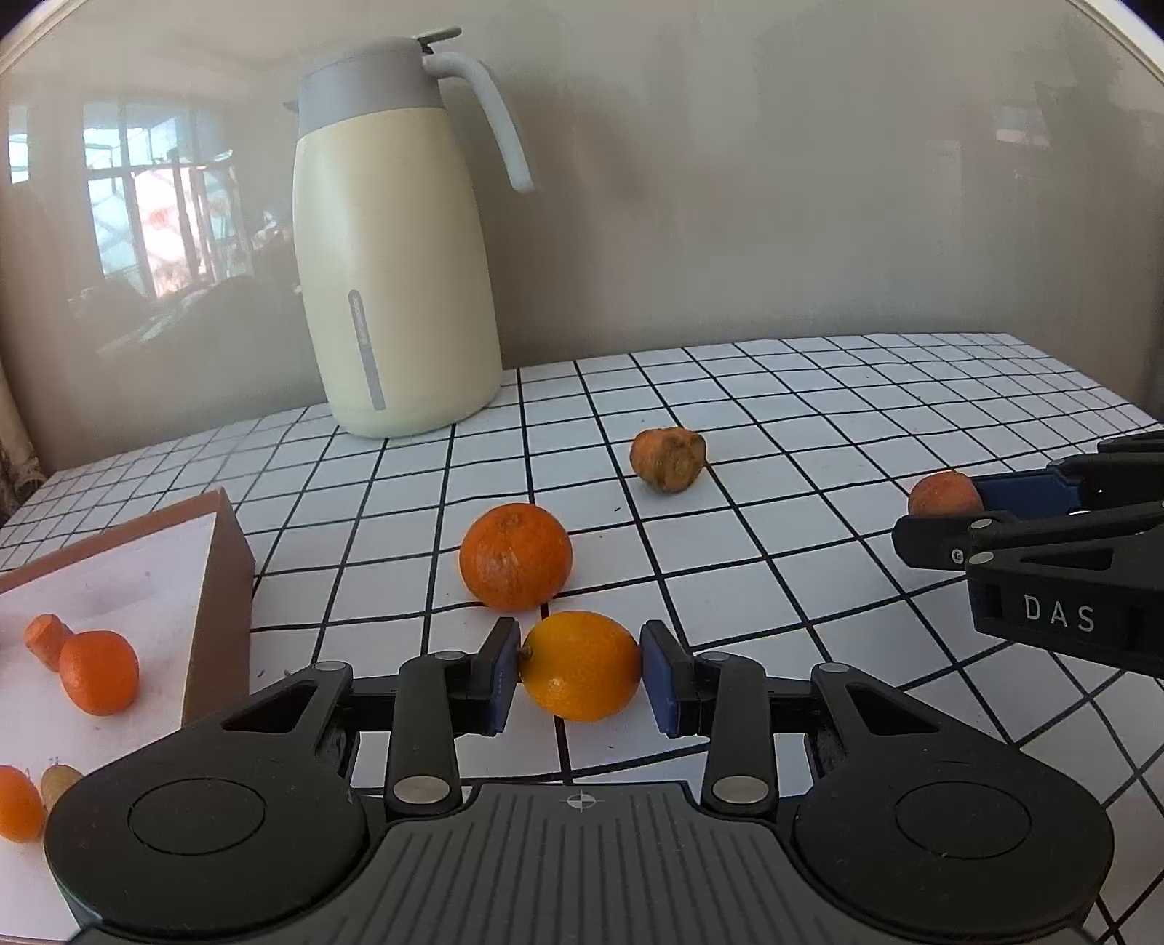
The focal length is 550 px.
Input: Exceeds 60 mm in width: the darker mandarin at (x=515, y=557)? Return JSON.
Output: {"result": false}
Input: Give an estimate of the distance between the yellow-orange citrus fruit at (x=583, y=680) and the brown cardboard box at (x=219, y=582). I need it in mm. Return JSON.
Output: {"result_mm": 151}
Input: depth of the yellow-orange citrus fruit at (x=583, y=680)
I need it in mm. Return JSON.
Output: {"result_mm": 133}
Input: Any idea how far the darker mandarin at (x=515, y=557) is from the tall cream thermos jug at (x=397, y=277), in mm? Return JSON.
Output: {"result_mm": 206}
